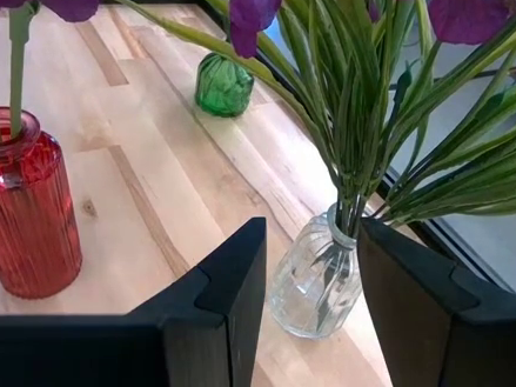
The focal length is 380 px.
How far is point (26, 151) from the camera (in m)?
0.20
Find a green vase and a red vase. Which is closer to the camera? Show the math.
Green vase: pixel (225, 80), depth ~ 42.3 cm
Red vase: pixel (8, 175), depth ~ 19.7 cm
Compare the depths: 19.7 < 42.3
Answer: red vase
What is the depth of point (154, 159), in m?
0.38
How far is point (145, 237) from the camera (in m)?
0.32
